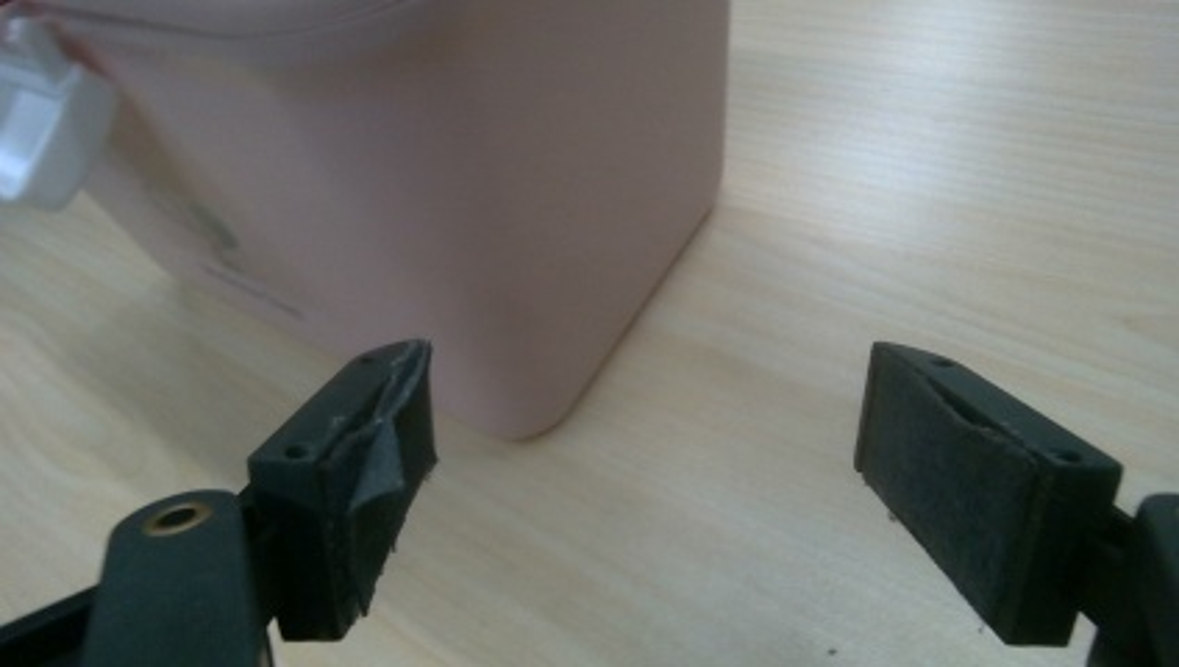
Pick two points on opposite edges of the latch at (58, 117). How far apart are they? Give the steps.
True size ~ 3.8 cm
Edge pixels: (58, 40), (58, 209)
Size in the image = 209 - 40 = 169 px
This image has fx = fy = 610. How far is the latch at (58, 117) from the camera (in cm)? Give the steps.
Depth = focal length * true size / size in the image = 610 * 3.8 / 169 = 13.7 cm
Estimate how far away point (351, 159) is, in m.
0.117
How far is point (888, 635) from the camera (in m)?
0.136
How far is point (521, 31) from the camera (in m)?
0.117
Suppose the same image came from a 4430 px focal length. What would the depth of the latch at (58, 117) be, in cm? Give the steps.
Depth = focal length * true size / size in the image = 4430 * 3.8 / 169 = 99.6 cm
